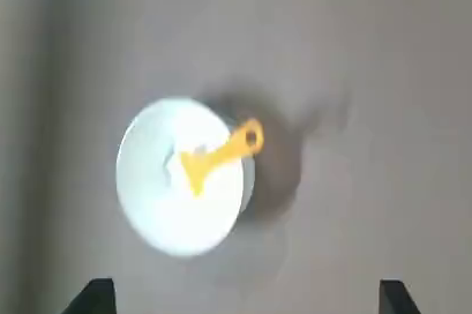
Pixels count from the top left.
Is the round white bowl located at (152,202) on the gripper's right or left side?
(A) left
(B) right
(A)
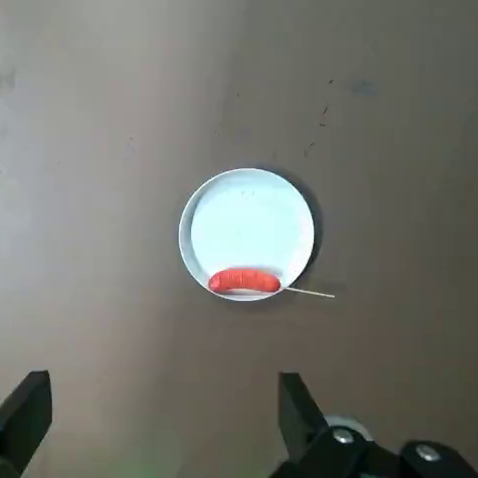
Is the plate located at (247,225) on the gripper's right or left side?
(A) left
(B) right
(B)
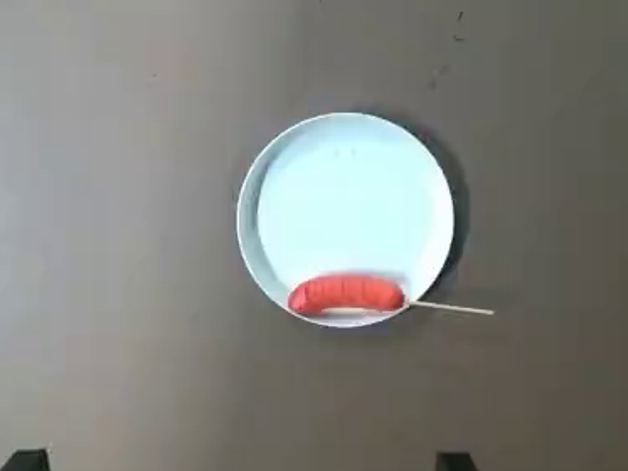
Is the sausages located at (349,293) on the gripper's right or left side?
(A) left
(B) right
(B)
